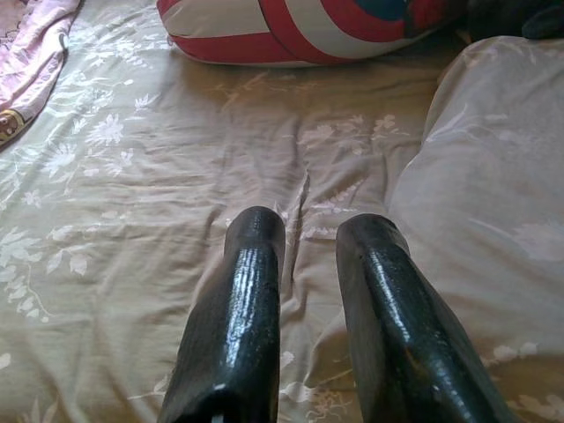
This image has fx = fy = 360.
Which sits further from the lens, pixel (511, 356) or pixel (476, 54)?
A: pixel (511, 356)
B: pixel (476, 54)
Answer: B: pixel (476, 54)
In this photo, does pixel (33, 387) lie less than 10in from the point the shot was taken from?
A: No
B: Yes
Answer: A: No
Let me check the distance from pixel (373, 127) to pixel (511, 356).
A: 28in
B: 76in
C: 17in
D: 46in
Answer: C: 17in
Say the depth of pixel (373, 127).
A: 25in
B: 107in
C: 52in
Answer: A: 25in
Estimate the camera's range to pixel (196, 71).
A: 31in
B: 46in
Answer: A: 31in
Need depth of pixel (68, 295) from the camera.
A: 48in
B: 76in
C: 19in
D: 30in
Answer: C: 19in
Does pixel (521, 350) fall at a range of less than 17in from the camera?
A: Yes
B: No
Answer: A: Yes
